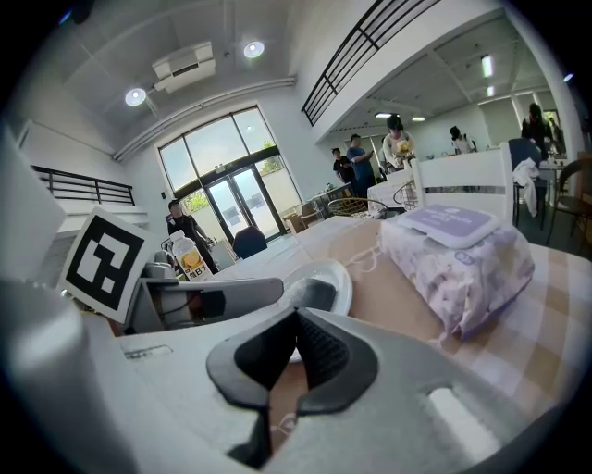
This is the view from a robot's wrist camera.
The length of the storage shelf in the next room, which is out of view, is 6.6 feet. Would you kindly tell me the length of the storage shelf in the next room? The storage shelf in the next room is 6.6 feet long.
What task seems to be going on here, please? A gripper seems to be handling or reaching for something at a white plate on the table, though the exact task isn't clear.
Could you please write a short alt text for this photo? A fisheye view over a gripper shows a checked tabletop with a purple and white pack of wipes, in a bright room with several people in the background.
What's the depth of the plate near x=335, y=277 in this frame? roughly 18.8 cm
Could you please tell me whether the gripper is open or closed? Closed, or nearly so
